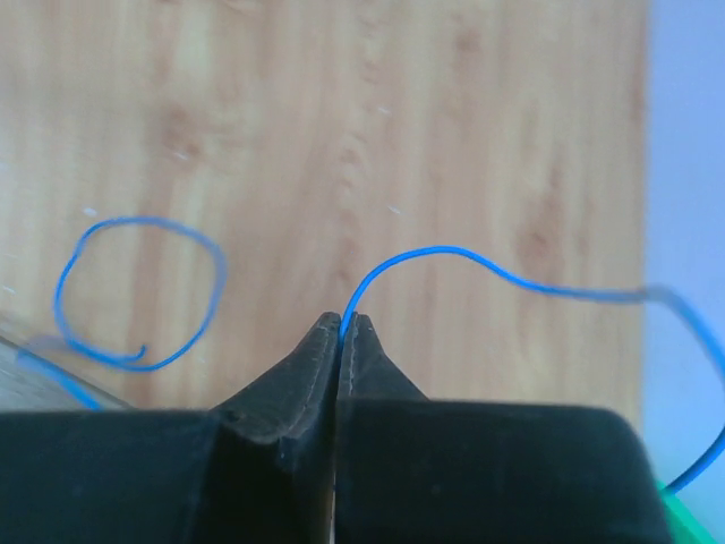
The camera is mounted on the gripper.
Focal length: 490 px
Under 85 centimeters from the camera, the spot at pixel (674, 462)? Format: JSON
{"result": true}
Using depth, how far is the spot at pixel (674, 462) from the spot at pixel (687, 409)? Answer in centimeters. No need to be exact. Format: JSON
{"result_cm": 5}
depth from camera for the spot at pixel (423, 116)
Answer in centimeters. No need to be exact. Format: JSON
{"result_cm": 33}
